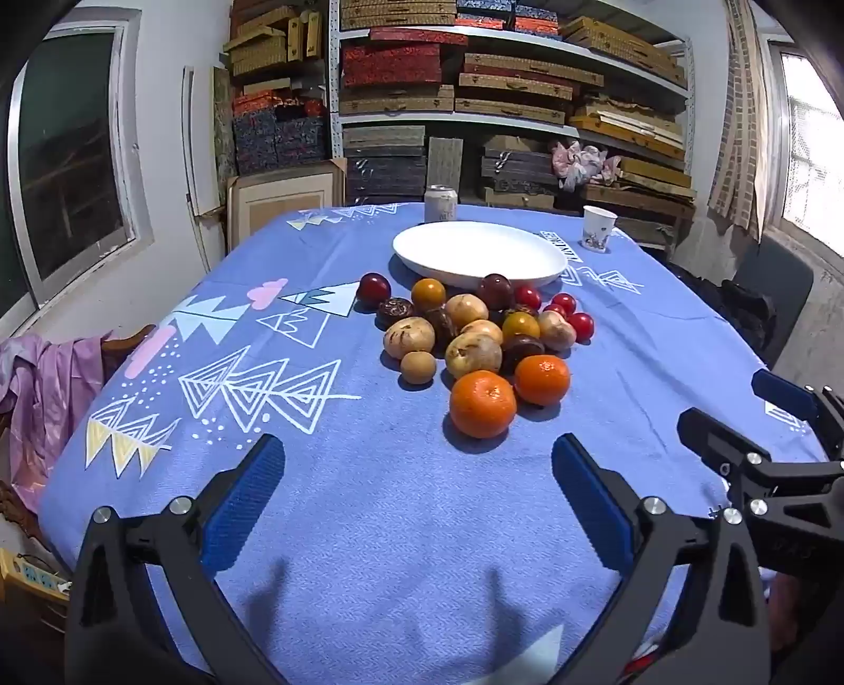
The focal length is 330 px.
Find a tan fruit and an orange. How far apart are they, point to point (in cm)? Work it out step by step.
Tan fruit: pixel (411, 334), depth ≈ 27.8 cm
Orange: pixel (481, 405), depth ≈ 20.6 cm
Offset in the image plane ≈ 6.7 cm
Depth offset = 27.8 - 20.6 = 7.2 cm
Straight-line distance = sqrt(offset in the image plane^2 + depth offset^2) = sqrt(6.7^2 + 7.2^2) = 9.8 cm
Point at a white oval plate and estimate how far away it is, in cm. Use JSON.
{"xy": [455, 253], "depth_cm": 49.9}
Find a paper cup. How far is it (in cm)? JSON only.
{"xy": [599, 222], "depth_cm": 52.4}
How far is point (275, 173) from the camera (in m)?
1.345
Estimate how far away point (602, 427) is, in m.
0.224
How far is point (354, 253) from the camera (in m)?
0.515
